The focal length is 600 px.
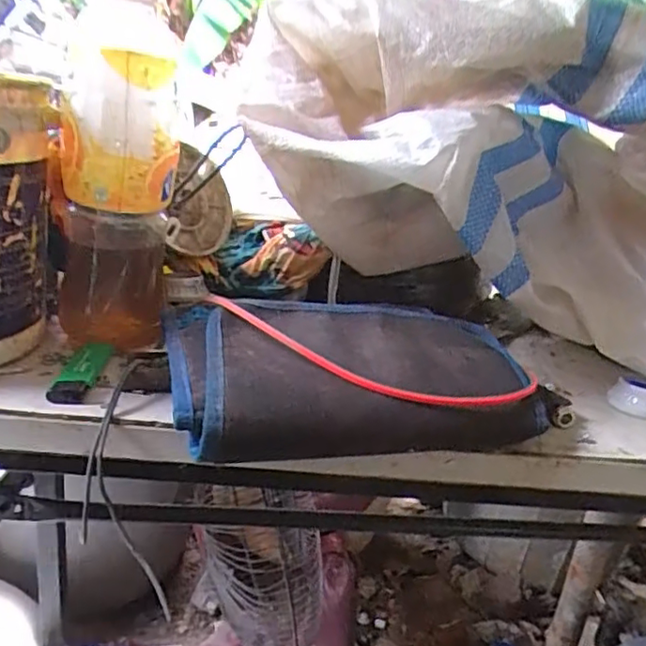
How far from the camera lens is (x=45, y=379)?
40.9 centimetres

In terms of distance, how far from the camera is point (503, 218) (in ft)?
1.31

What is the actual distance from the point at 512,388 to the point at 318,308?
143mm

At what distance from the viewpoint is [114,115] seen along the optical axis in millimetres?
393

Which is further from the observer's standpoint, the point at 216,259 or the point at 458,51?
the point at 216,259

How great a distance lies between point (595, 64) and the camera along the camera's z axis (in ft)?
1.39

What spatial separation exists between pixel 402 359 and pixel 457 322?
0.08 meters

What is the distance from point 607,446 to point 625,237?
0.20 m

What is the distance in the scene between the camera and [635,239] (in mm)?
522

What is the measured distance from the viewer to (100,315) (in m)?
0.47

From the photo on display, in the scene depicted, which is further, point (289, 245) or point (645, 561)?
point (645, 561)

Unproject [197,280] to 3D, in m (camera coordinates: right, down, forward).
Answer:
(-0.113, -0.038, 0.539)

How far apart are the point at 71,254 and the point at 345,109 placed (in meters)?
0.24

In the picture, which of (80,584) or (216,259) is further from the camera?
(80,584)

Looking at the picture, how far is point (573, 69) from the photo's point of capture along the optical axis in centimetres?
42.3

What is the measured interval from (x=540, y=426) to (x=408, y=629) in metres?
0.95

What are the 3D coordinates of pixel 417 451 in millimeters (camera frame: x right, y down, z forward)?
(59, 79, 373)

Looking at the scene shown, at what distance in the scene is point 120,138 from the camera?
40.5 cm

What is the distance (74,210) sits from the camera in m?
0.44

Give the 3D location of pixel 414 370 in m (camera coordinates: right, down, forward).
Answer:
(0.058, 0.030, 0.383)

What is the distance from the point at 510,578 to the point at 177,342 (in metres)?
1.04

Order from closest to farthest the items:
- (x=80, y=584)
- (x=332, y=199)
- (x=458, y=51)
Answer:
(x=458, y=51) → (x=332, y=199) → (x=80, y=584)

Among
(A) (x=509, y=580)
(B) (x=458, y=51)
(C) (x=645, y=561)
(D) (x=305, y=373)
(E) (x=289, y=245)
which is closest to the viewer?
(D) (x=305, y=373)
